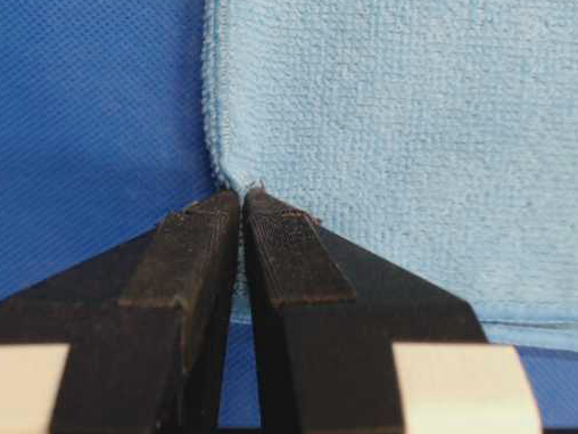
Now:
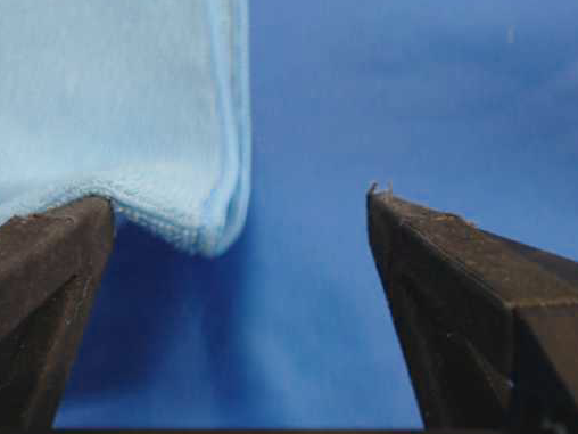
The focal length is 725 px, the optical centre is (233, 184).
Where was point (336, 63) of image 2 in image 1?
out of view
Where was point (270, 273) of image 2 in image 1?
out of view
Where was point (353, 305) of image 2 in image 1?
out of view
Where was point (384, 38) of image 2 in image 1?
out of view
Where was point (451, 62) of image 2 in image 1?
out of view
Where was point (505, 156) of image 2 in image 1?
out of view
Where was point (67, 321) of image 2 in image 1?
on the gripper
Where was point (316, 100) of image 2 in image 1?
out of view
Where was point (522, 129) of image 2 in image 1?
out of view
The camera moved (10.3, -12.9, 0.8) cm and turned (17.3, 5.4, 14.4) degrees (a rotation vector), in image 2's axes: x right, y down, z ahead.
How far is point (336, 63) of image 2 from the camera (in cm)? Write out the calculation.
In image 1: out of view, so can't triangulate
Estimated depth ≈ 22.1 cm
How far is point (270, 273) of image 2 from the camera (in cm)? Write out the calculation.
In image 1: out of view, so can't triangulate
Estimated depth ≈ 20.4 cm
